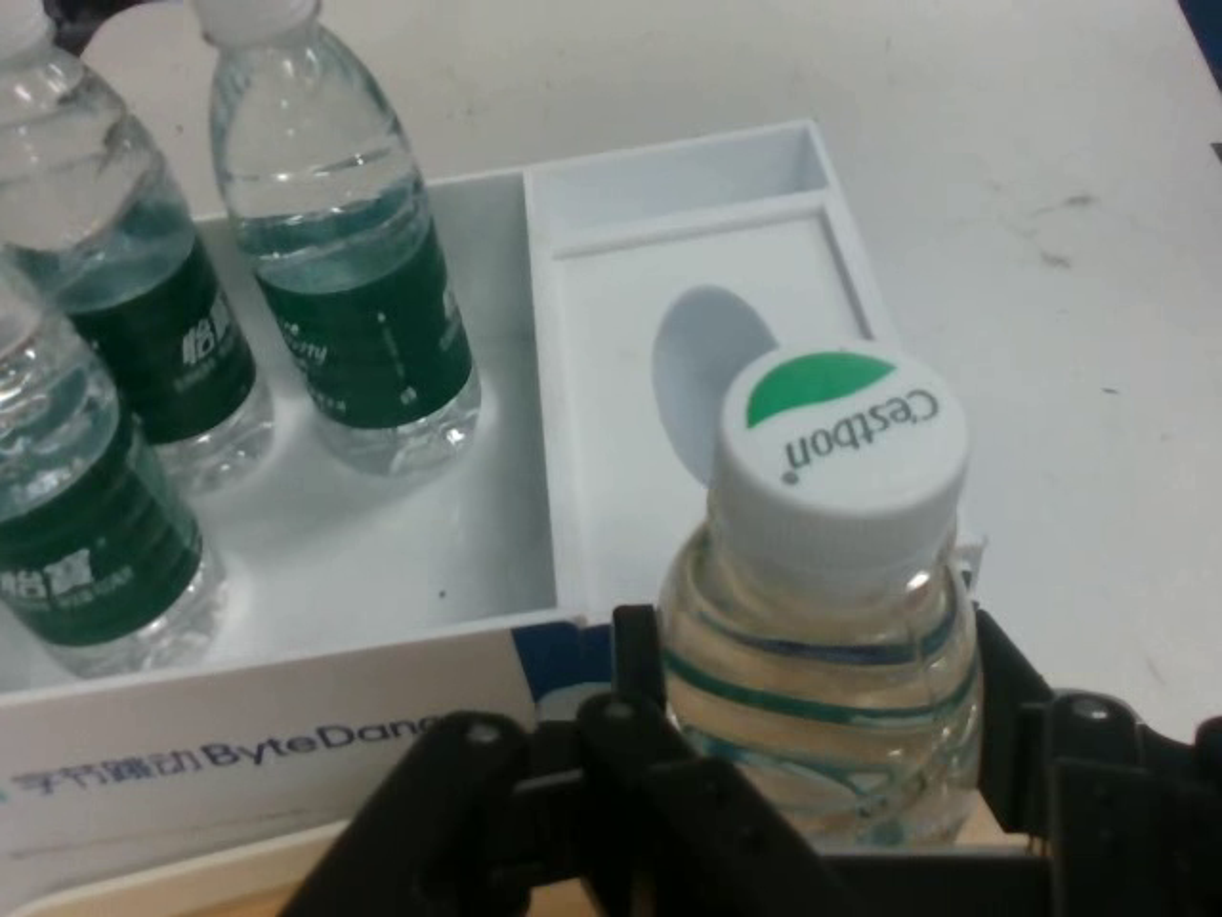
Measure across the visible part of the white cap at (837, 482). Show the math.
True span ~ 3.5 cm
Edge pixels: (821, 590), (859, 343)
Apparent span = sqrt((859 - 821)**2 + (590 - 343)**2) = 250 px
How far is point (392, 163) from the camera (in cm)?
34.4
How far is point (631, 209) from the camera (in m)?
0.42
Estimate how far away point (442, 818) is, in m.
0.11
